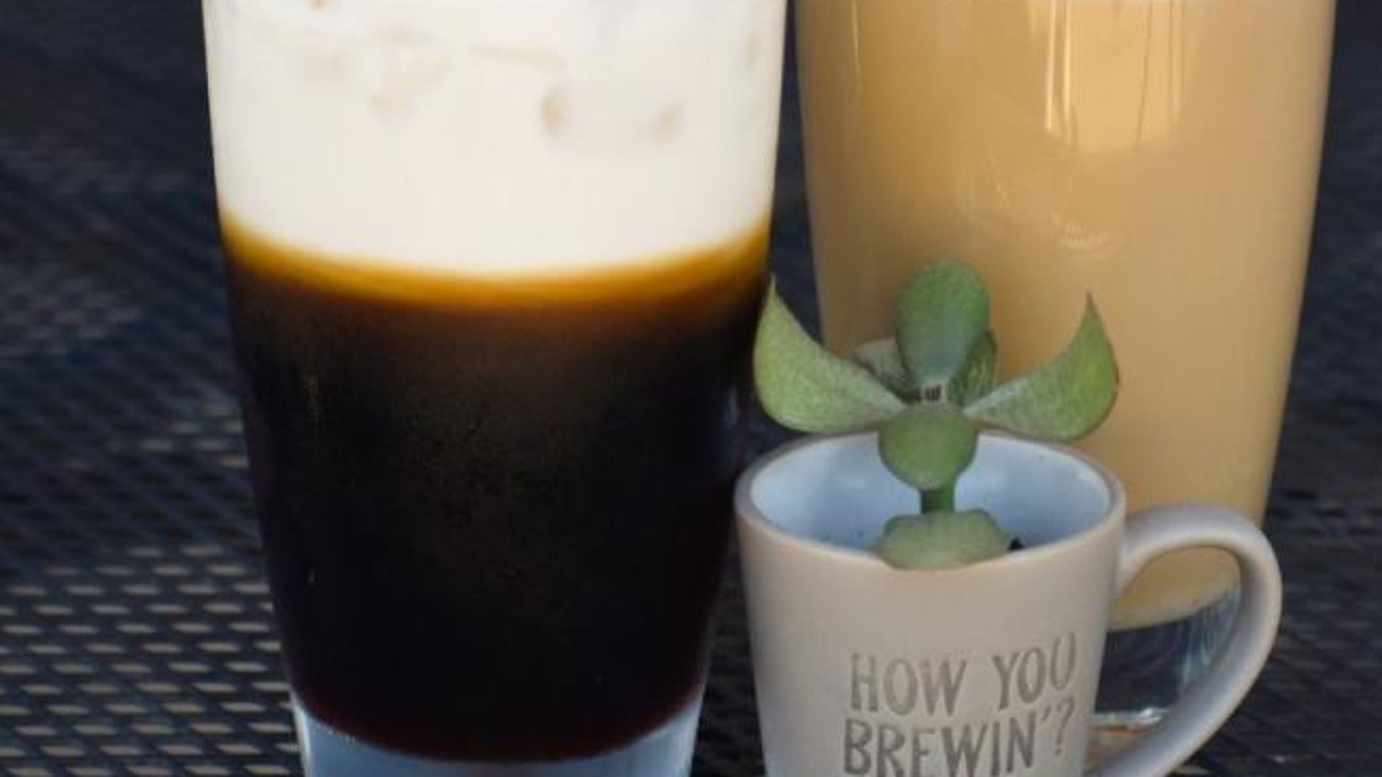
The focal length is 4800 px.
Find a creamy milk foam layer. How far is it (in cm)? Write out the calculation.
Position in the image: (493, 39)
Edges: (204, 30), (782, 43)
Apparent size = sqrt((782 - 204)^2 + (43 - 30)^2) = 578 px
True size: about 8.2 cm
Distance from the camera = focal length * true size / apparent size = 4800 * 8.2 / 578 = 68.1 cm
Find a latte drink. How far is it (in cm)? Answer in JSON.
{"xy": [493, 311], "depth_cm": 68.2}
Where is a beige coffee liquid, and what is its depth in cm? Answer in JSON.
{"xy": [1087, 196], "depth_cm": 74.6}
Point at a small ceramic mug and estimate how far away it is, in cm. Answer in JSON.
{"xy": [956, 680], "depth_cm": 69.4}
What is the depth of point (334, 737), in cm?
71.3
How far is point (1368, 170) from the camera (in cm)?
97.2
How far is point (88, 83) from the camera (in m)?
0.989
